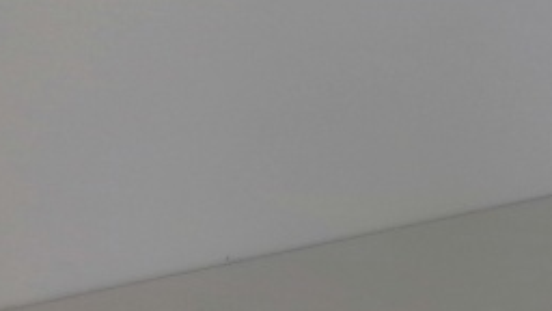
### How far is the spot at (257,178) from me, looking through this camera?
The depth is 66.6 cm.

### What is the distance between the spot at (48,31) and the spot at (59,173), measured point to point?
9.9 cm

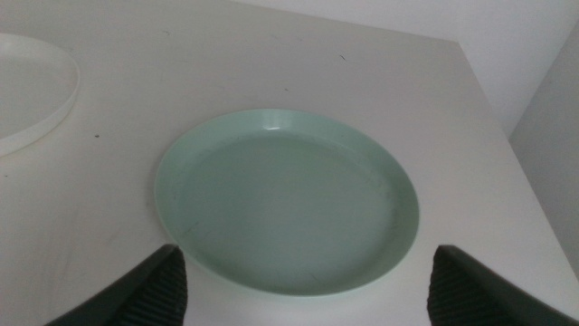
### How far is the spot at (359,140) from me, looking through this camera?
The depth is 35.8 cm.

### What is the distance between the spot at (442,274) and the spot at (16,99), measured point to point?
37.9 cm

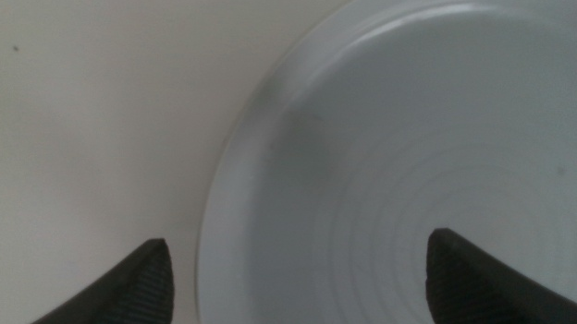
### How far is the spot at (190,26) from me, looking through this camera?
The depth is 15.2 cm.

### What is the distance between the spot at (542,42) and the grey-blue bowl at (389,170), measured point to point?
7.7 cm

